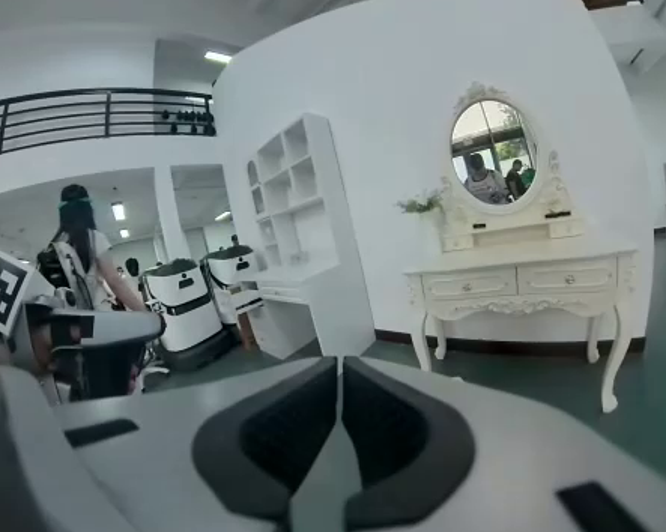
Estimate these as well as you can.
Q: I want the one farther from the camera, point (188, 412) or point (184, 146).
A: Point (184, 146)
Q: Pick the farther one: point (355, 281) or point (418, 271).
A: Point (355, 281)
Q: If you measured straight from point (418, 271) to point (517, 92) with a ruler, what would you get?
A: 1.19 metres
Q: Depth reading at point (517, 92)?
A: 0.84 metres
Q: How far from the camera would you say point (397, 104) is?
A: 1.35 metres
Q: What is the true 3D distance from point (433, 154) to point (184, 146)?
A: 3.42 metres
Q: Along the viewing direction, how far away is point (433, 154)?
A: 1.30 metres
